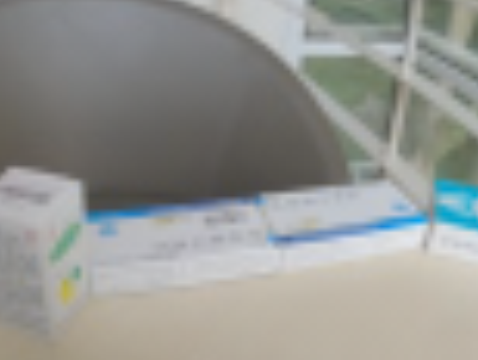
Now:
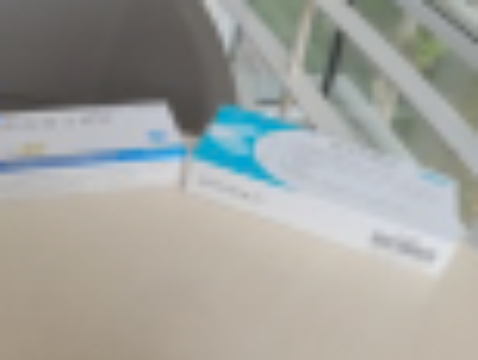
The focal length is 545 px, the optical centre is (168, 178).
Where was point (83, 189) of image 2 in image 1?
[354, 256]
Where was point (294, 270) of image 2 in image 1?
out of view
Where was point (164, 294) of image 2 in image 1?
[451, 330]
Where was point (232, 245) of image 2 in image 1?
out of view
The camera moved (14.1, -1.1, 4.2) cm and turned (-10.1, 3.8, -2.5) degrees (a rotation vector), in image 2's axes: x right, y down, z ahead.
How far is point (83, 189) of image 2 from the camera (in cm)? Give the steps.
In image 1: (354, 256)
Lens distortion: too large to triangulate
Depth by eye ≈ 29.9 cm
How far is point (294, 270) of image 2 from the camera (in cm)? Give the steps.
In image 1: out of view, so can't triangulate
Depth by eye ≈ 27.0 cm
